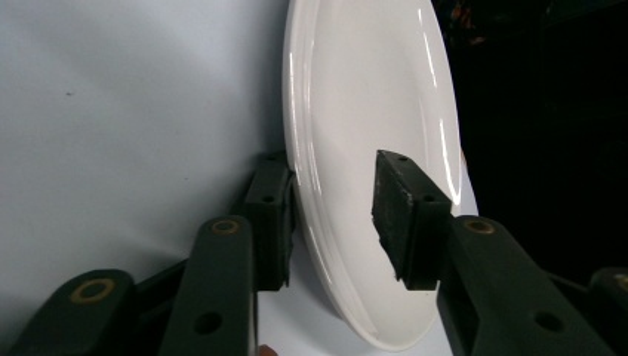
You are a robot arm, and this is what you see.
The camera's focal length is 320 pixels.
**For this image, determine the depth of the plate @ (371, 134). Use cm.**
16.4 cm

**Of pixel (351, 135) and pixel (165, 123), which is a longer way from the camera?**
Pixel (351, 135)

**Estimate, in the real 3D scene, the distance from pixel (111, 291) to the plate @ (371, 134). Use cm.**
13.5 cm

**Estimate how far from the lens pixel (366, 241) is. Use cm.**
15.3 cm

